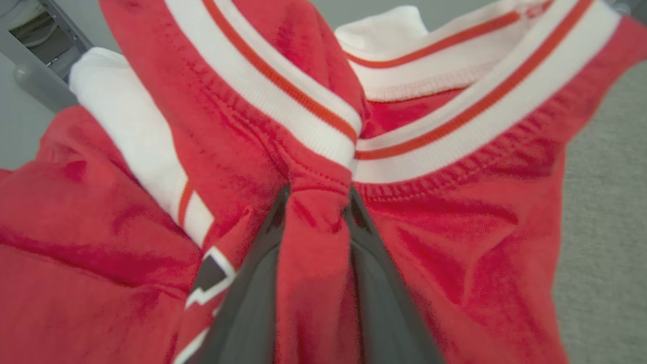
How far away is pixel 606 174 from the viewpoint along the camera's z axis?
12.6 cm

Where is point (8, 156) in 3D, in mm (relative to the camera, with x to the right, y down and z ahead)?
(-475, -38, 375)

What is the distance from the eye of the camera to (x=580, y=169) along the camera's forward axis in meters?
0.128

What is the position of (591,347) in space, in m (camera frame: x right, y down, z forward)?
(0.091, 0.056, 0.096)

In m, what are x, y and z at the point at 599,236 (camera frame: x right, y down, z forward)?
(0.109, 0.022, 0.113)

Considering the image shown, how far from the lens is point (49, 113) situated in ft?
1.384

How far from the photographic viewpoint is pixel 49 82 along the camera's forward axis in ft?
1.338

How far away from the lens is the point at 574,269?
0.108 meters

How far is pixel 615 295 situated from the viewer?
4.06 inches

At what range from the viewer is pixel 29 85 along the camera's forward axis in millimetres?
383

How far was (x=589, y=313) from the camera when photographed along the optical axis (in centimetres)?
10.1

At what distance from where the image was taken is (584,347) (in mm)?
95
